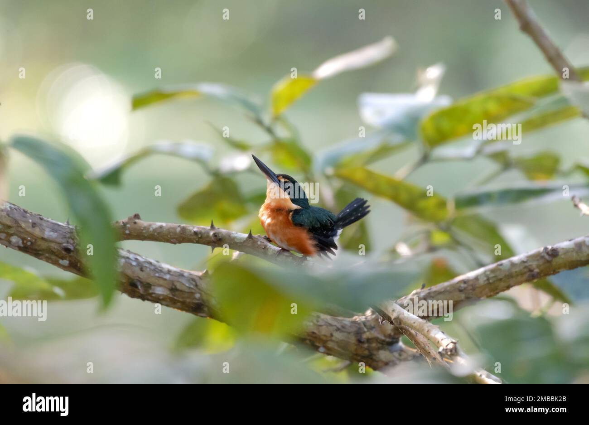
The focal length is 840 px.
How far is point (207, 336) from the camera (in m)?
0.785
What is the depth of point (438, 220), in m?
0.771
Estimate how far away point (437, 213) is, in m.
0.762
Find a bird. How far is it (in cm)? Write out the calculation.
Location: (302, 217)
Edges: (265, 200), (339, 234)
Apparent span = √((339 − 265)² + (234 − 200)²) = 81 px
Real span ≈ 6.8 cm
Depth = focal length × real span / apparent span = 840 × 6.8 / 81 = 70.5 cm
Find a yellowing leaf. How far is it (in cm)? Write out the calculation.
Location: (398, 192)
Edges: (337, 169), (447, 214)
Apparent span = √((447 − 337)² + (214 − 169)²) = 119 px
Real span ≈ 10.6 cm
Depth = focal length × real span / apparent span = 840 × 10.6 / 119 = 74.8 cm
